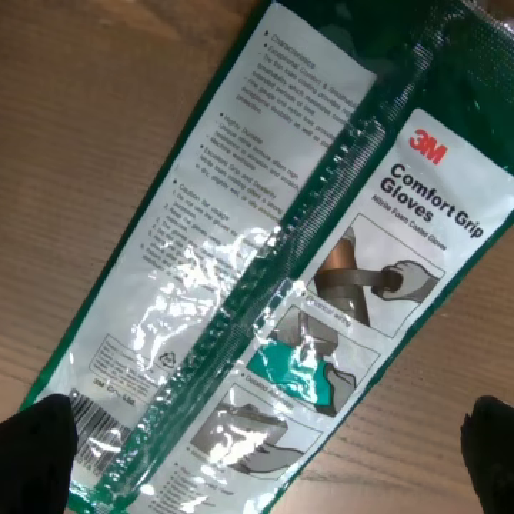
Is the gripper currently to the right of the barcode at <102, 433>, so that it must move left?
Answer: Yep
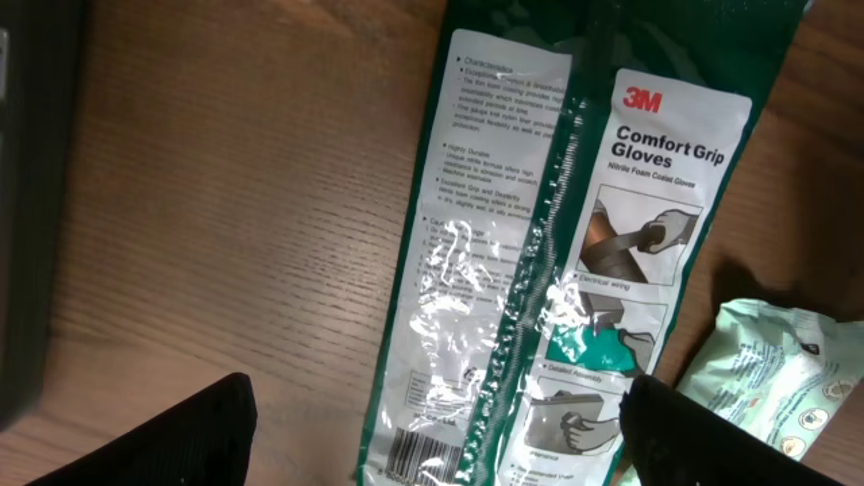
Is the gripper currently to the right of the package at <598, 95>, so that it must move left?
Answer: Nope
